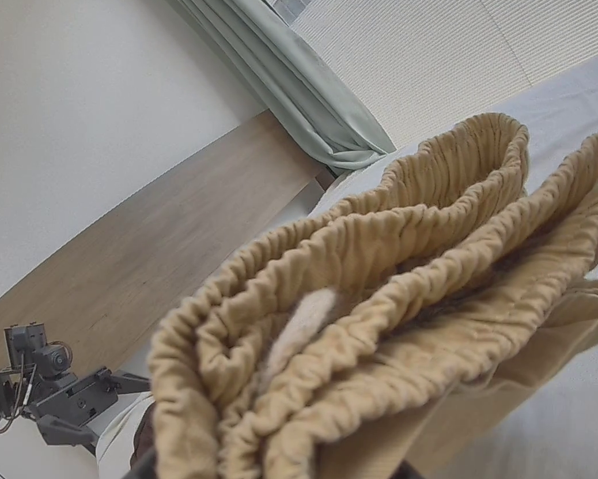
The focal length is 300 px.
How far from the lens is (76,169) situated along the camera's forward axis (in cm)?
84.0

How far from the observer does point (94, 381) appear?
0.928ft

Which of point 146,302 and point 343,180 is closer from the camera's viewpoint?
point 146,302

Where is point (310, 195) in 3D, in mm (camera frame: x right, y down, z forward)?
(54, -206, 1378)

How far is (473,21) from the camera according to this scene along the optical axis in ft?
2.679

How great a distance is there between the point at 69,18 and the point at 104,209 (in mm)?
910

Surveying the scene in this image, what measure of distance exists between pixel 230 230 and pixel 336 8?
39.38 inches

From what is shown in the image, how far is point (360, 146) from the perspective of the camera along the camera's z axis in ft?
4.198

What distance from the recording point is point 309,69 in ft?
3.689

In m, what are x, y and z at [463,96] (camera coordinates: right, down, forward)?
(0.642, -0.537, 1.002)

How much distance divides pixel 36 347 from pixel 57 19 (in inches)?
54.57

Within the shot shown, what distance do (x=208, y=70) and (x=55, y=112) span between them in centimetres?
71.0

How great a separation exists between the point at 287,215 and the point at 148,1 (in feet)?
4.220

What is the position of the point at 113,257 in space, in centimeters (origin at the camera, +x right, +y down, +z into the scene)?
(-57.8, 6.2, 82.9)

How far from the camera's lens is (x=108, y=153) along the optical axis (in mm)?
916

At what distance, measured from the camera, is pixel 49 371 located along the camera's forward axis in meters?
0.251

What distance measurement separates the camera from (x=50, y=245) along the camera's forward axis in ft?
2.464

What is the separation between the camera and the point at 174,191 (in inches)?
39.20

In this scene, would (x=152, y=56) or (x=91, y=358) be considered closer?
(x=91, y=358)

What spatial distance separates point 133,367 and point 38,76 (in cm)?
111.4

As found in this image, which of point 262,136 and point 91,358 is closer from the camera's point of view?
point 91,358
